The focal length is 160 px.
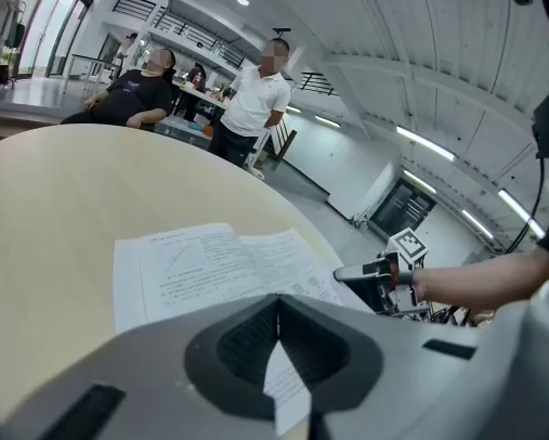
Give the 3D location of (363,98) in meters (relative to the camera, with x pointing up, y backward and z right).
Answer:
(2.760, -2.872, 2.002)

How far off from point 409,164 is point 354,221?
2582 mm

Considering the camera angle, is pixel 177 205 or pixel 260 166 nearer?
pixel 177 205

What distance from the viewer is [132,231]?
0.20 metres

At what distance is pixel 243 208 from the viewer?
44.1 centimetres

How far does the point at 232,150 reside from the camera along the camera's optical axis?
4.050 ft

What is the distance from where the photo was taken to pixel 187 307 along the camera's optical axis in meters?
0.17

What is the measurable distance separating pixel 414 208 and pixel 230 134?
6.26 m

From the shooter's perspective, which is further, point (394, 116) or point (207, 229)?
point (394, 116)

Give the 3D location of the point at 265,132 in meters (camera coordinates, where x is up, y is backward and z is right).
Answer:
(1.343, -2.323, -0.139)

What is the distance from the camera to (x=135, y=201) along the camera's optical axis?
0.822 feet

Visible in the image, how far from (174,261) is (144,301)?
72mm

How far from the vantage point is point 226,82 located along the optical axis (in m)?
4.93

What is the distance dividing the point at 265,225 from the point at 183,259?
23.5 centimetres

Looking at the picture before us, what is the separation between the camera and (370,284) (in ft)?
0.87

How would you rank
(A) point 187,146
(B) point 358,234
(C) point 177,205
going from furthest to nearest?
(B) point 358,234
(A) point 187,146
(C) point 177,205

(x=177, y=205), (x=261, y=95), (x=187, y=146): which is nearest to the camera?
(x=177, y=205)

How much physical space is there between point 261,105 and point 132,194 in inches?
44.94

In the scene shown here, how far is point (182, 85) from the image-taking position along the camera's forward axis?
4.203 ft

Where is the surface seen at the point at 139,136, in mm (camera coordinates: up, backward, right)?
(305, -463, -503)

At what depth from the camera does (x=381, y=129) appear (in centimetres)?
331.6

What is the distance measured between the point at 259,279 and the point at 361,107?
4.74 meters

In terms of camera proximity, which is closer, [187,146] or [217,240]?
[217,240]
